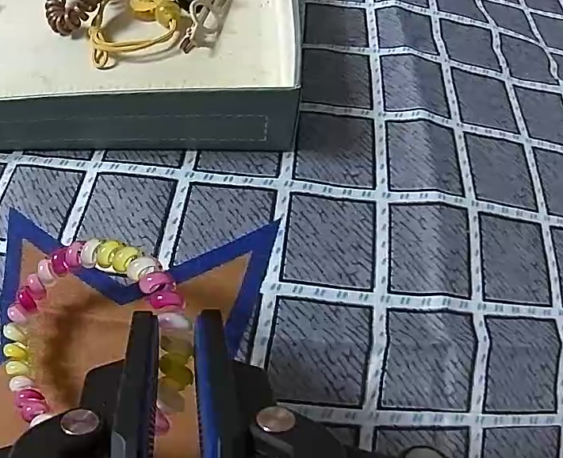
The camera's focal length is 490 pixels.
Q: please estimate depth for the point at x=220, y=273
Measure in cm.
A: 17.3 cm
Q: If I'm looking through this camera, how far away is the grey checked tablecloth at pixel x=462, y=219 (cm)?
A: 19.0 cm
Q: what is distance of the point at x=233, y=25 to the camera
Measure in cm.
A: 23.9 cm
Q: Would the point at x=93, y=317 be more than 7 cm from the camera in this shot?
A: Yes
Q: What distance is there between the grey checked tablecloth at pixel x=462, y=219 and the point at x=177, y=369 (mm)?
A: 127 mm
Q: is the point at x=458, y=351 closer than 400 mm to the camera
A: Yes
